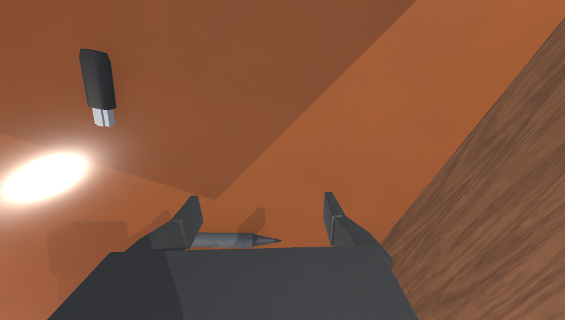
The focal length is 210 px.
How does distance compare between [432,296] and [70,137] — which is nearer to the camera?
[70,137]

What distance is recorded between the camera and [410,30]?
154mm

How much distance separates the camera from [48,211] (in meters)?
0.23

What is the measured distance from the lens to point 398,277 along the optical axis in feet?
2.03

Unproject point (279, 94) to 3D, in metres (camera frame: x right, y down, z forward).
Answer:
(-0.002, -0.054, 0.175)

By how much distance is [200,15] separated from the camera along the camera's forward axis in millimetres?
152

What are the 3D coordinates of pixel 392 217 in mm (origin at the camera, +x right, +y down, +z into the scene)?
(119, 62, 229)

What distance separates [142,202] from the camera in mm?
223

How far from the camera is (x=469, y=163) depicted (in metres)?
0.54

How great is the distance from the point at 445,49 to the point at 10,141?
1.245 ft

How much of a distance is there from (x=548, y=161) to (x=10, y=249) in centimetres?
84.1

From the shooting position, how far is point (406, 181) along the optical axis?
0.21 meters

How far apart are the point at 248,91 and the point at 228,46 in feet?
0.12

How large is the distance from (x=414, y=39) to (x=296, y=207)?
0.576 feet

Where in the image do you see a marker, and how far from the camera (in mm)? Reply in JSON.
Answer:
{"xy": [231, 240], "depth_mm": 228}

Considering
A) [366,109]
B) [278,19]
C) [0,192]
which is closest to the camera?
[278,19]

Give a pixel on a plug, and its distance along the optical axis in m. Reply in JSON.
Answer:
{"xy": [98, 85], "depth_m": 0.160}

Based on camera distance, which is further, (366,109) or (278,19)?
(366,109)

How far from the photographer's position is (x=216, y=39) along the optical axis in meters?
0.16
